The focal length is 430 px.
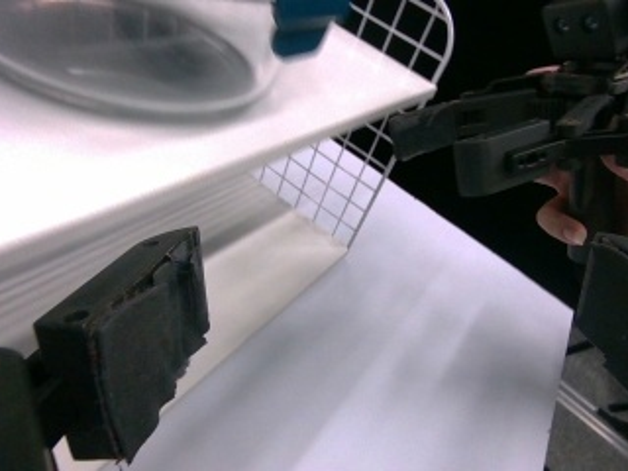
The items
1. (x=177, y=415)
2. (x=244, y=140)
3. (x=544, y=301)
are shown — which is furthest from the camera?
(x=544, y=301)

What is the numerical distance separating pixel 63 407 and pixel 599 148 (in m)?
0.203

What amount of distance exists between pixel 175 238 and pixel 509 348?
419mm

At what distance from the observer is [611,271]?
0.254 ft

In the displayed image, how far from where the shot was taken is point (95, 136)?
0.490ft

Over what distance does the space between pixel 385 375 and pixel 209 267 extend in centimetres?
17.3

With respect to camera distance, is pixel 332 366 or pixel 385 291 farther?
pixel 385 291

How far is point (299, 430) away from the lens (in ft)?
0.983

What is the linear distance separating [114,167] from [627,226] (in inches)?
10.67

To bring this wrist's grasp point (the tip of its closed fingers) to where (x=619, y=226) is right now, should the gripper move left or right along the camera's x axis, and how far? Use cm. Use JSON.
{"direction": "right", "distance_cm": 16.6}

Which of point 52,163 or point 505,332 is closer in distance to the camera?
point 52,163

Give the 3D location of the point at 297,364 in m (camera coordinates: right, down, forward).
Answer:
(-0.012, 0.101, 0.337)

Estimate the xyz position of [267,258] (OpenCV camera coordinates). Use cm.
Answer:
(-4.1, 2.0, 38.9)

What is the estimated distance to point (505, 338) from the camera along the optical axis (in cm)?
43.2

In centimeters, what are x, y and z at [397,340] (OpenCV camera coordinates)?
(7.7, 9.6, 38.5)

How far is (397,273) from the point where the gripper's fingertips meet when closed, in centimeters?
34.6

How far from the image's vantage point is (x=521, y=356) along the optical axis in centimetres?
42.0

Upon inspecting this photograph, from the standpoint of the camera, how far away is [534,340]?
1.456ft

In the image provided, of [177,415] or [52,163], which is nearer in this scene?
[52,163]

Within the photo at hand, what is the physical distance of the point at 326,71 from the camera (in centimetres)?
26.4

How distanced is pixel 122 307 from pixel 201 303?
0.028 meters

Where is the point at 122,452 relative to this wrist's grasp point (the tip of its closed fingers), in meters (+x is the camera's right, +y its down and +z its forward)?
(-0.050, 0.027, -0.043)

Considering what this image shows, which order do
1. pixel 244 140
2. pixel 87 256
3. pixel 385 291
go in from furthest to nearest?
pixel 385 291, pixel 87 256, pixel 244 140

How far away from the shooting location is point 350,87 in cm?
25.7

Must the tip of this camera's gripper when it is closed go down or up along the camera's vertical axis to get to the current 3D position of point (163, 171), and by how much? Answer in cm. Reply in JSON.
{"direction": "up", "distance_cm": 2.8}

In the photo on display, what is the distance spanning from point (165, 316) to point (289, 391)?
0.260 meters

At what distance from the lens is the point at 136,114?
0.165 meters
